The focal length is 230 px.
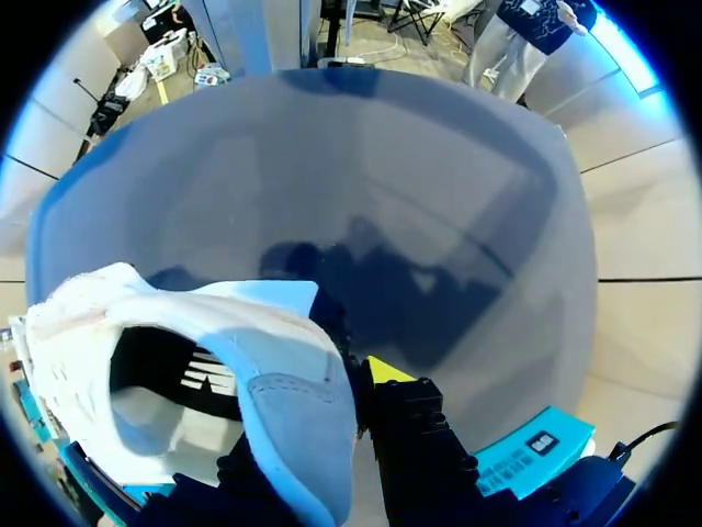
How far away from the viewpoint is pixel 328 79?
0.816ft

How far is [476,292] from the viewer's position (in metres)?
0.262

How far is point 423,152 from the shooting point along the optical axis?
26.1 centimetres

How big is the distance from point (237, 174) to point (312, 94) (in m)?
0.148

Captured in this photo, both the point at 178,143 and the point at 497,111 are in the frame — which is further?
the point at 497,111

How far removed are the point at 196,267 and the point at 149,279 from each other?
0.080m

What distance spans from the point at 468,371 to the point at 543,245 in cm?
24.3

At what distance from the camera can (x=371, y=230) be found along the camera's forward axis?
0.810 ft

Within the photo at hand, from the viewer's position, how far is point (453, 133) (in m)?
0.269

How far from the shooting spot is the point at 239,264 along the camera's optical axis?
8.96 inches

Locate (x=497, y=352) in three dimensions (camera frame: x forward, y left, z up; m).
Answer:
(0.263, -0.209, -0.118)

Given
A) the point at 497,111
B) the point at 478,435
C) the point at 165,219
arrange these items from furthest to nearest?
the point at 497,111
the point at 478,435
the point at 165,219

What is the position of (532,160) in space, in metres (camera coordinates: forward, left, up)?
(0.294, -0.340, 0.200)

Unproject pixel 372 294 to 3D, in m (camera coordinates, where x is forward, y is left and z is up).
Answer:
(0.244, -0.025, -0.027)

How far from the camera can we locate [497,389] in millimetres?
262

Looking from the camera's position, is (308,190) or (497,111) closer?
(308,190)

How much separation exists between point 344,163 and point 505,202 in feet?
0.778

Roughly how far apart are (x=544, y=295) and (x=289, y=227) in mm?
400

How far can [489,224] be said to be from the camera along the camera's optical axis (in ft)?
0.883

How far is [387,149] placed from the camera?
10.00 inches

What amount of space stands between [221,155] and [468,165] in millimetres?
326

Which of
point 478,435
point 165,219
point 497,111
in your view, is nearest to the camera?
point 165,219

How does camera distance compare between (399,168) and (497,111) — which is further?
(497,111)
